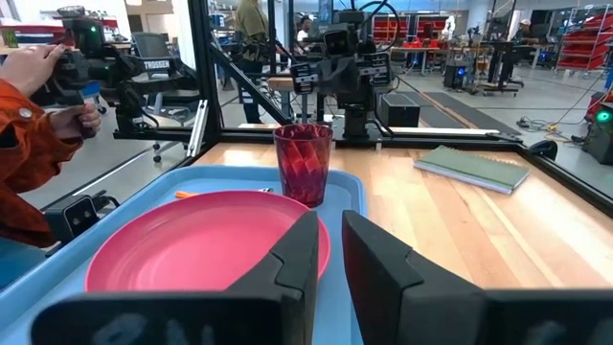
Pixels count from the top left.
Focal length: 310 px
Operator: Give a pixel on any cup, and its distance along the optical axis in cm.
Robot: <304, 164>, 45 cm
